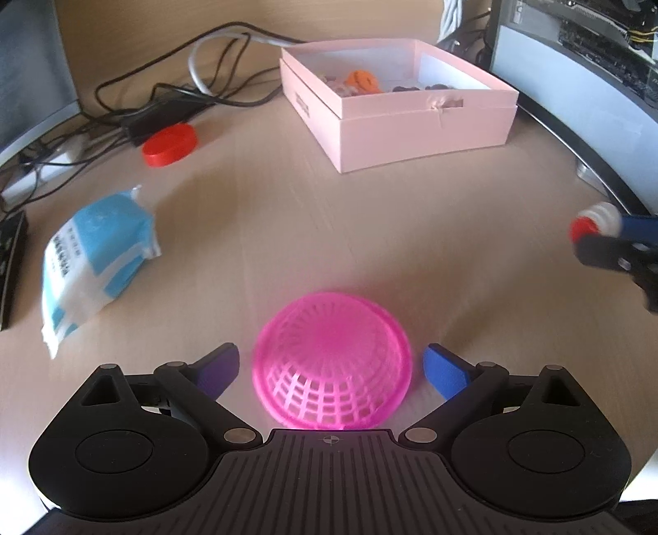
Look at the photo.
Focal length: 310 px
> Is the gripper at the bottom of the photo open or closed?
The gripper is open.
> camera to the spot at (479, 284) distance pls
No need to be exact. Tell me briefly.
The spot at (479, 284) sits about 182 millimetres away.
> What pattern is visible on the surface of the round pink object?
A grid of small holes
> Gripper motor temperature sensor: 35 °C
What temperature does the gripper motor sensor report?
The gripper motor sensor reports 35 °C.
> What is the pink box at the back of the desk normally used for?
It is normally used for storing small items.
